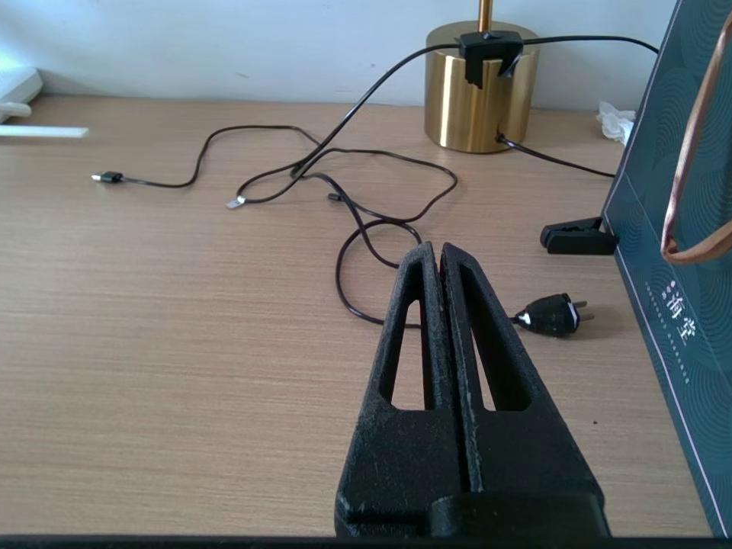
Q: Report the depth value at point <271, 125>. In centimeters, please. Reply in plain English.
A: 61.0cm or so.
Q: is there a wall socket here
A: No.
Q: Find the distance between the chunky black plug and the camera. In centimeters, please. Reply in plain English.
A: 35.4cm.
